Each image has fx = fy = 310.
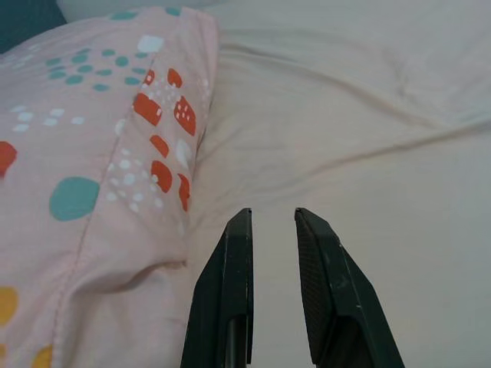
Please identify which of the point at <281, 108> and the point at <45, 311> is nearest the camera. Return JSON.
{"estimate": "point at <45, 311>"}
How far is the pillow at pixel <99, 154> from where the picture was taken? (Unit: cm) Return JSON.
{"estimate_cm": 20.9}
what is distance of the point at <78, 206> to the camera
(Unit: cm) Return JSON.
{"estimate_cm": 17.6}
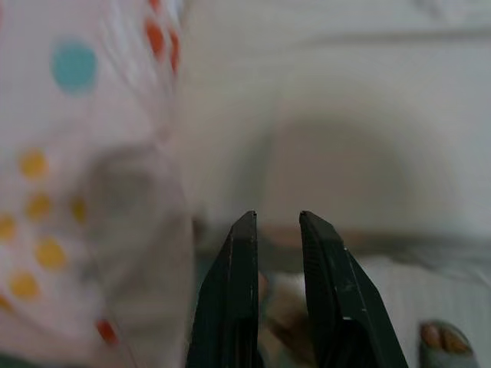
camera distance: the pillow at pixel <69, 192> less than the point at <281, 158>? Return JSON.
{"estimate": true}
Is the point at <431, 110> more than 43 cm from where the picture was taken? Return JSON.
{"estimate": false}
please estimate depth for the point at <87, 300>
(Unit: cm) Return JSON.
{"estimate_cm": 19.0}
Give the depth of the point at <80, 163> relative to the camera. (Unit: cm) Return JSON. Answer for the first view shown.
{"estimate_cm": 19.7}
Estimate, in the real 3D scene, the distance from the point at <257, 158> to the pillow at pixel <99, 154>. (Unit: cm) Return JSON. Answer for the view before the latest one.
{"estimate_cm": 19.8}
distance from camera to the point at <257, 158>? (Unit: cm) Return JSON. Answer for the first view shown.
{"estimate_cm": 37.1}
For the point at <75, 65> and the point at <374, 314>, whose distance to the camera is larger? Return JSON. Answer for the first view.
{"estimate": "point at <75, 65>"}
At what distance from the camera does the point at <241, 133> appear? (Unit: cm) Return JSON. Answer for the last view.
{"estimate_cm": 31.5}
